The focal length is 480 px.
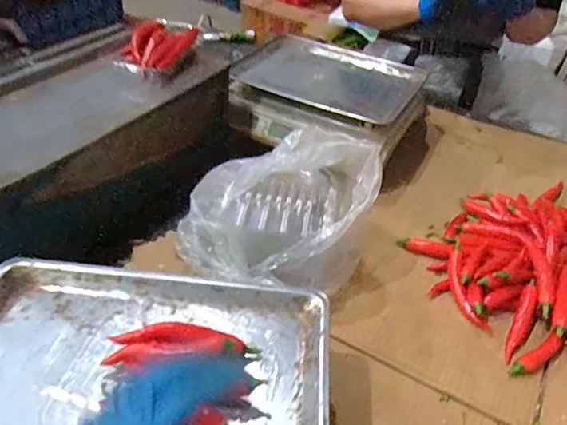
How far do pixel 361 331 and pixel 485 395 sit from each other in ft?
0.506

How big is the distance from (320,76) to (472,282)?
50.1cm

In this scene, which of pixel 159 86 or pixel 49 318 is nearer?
pixel 49 318

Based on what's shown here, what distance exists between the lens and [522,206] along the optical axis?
768 millimetres

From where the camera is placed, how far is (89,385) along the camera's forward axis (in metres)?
0.422

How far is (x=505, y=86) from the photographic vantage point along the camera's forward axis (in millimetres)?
1073

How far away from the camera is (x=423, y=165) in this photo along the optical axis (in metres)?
0.897

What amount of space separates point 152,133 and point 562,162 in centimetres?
74.0

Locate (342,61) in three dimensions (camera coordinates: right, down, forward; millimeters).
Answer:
(116, -299, 954)

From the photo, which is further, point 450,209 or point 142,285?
point 450,209

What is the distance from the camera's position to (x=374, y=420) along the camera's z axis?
519 mm

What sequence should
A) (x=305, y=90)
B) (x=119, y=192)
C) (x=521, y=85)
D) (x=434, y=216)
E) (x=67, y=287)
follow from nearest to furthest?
1. (x=67, y=287)
2. (x=119, y=192)
3. (x=434, y=216)
4. (x=305, y=90)
5. (x=521, y=85)

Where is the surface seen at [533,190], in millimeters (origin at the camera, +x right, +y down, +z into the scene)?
(438, -38, 844)

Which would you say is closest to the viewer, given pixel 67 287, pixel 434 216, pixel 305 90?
pixel 67 287

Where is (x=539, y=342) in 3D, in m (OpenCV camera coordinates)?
(0.312, 0.158, 0.589)

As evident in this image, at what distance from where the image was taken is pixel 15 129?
610 millimetres

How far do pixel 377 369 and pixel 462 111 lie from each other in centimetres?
71.8

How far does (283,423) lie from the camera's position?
408mm

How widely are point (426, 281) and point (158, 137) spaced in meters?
0.436

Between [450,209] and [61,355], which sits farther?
[450,209]

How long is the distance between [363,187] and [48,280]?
36.6 centimetres

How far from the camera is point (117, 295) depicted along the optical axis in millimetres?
491

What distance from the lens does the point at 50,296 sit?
1.594 feet
